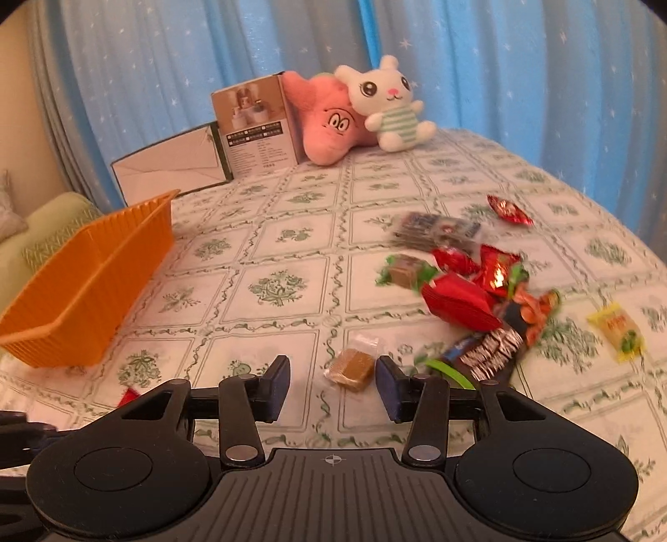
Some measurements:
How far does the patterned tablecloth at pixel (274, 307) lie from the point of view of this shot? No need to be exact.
It's 9 inches away.

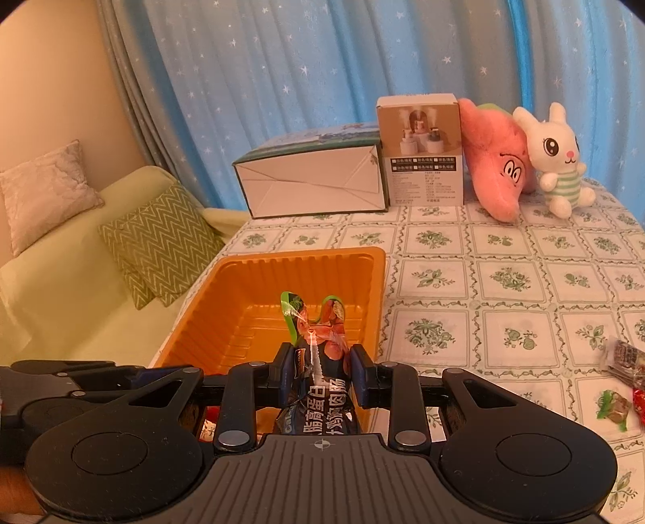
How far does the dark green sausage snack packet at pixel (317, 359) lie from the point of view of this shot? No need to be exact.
It's 5 inches away.

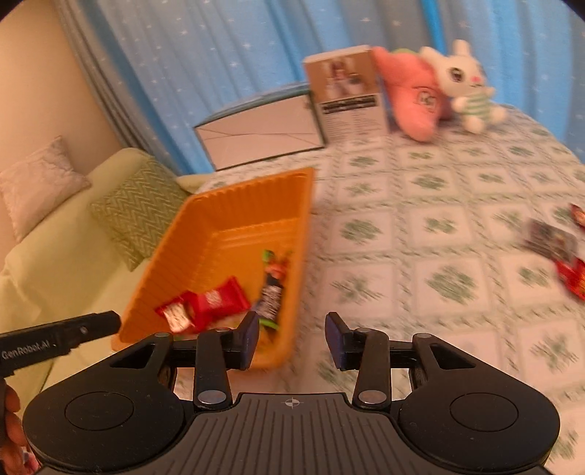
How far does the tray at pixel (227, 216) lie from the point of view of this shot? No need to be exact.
It's 16 inches away.

